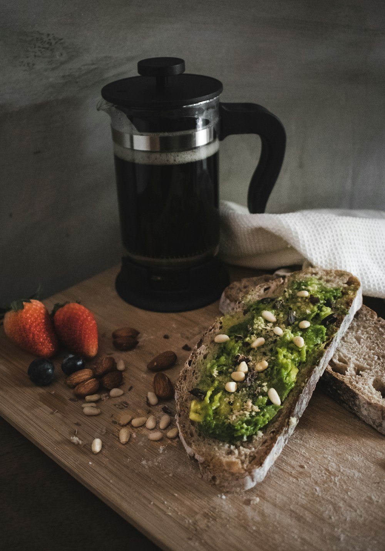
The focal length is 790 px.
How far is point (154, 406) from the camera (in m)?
0.56
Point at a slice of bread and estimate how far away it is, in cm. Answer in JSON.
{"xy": [282, 425], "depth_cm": 51.4}
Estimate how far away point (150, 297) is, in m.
0.66
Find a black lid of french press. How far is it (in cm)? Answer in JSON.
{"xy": [161, 86], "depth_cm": 58.1}
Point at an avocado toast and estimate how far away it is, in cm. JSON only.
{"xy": [261, 372], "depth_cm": 53.7}
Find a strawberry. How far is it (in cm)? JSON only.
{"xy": [76, 328], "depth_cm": 59.4}
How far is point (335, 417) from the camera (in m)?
0.55
